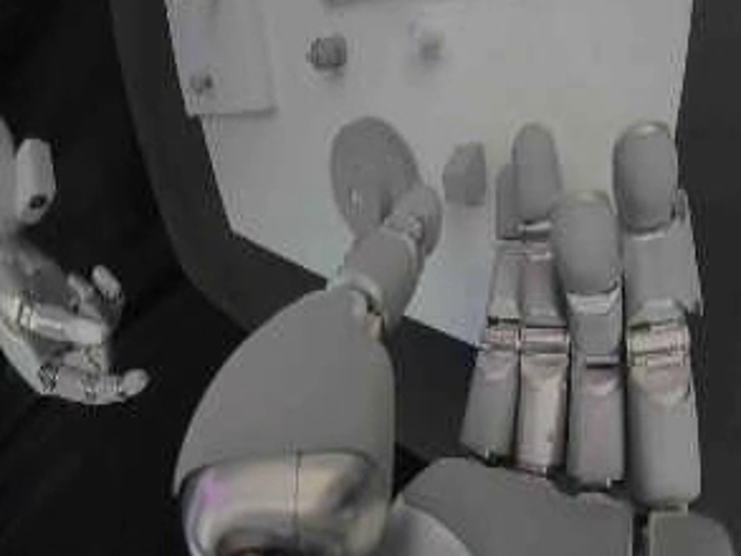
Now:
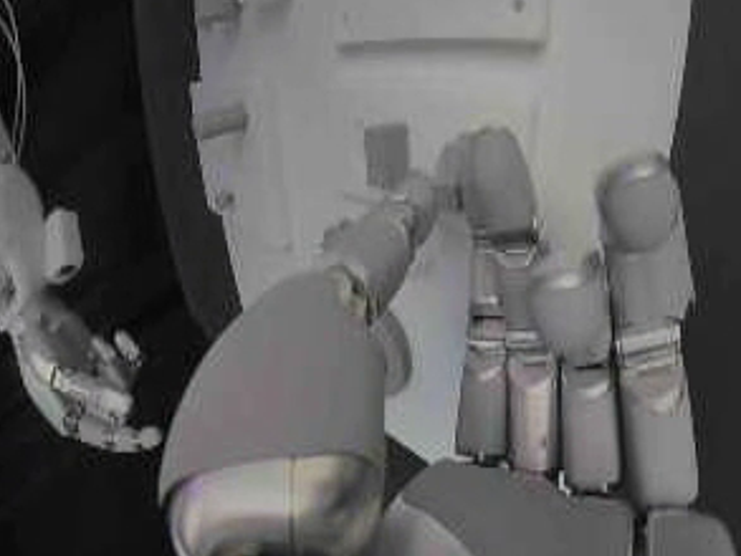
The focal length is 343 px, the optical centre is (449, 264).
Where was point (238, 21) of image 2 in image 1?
out of view
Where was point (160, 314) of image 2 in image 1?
[158, 293]
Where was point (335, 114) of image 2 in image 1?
out of view
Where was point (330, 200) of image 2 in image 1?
[314, 22]
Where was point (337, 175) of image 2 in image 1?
out of view
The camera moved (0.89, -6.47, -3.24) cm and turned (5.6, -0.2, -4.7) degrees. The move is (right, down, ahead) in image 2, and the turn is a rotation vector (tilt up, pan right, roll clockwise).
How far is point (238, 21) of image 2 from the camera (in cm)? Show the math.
Match in image 1: out of view, so can't triangulate
Depth by eye ≈ 20.5 cm
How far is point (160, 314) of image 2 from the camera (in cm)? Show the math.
Match in image 1: (158, 293)
Lens distortion: too large to triangulate
Depth by eye ≈ 119.1 cm
